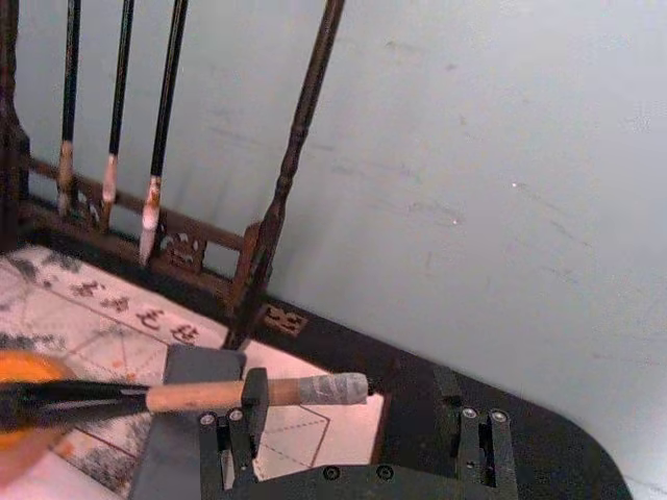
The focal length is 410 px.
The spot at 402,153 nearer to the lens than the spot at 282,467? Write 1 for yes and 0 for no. 0
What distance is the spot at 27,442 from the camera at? 23.2 cm
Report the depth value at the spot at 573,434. 40.8 cm
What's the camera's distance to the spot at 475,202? 39.4 cm
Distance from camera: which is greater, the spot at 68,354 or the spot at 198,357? The spot at 68,354
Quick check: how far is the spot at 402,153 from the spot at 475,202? 8.5 cm
